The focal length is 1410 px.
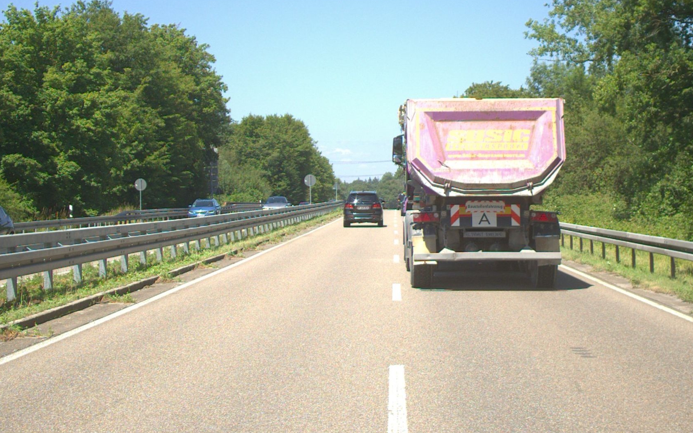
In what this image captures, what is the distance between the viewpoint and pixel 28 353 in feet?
45.9

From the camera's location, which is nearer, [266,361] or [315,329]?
[266,361]

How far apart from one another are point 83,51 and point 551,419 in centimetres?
6989

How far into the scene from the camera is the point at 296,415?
10088mm

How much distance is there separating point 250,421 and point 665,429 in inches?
111

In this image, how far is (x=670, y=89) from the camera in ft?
168

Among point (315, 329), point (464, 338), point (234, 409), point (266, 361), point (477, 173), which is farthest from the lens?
point (477, 173)

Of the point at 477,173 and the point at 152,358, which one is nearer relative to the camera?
the point at 152,358

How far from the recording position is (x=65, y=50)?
77.7 m

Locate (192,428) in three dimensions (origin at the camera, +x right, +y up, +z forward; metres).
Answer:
(-1.02, -1.40, 9.33)

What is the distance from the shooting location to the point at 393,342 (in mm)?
14942

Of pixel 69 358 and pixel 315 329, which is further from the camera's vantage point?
pixel 315 329

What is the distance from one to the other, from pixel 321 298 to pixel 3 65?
1694 inches

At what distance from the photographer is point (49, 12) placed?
76.5 meters

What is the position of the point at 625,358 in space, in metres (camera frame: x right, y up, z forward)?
(2.69, -1.36, 13.56)

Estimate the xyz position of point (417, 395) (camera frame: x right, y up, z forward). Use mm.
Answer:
(551, -1378, 10931)

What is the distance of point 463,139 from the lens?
70.2 ft

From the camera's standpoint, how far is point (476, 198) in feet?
69.9

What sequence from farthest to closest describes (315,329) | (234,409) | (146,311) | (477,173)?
(477,173) → (146,311) → (315,329) → (234,409)

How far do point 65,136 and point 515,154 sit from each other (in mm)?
56162

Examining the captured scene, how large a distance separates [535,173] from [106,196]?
59.3 m

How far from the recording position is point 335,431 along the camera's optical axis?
30.3 feet

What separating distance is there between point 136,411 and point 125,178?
225 feet
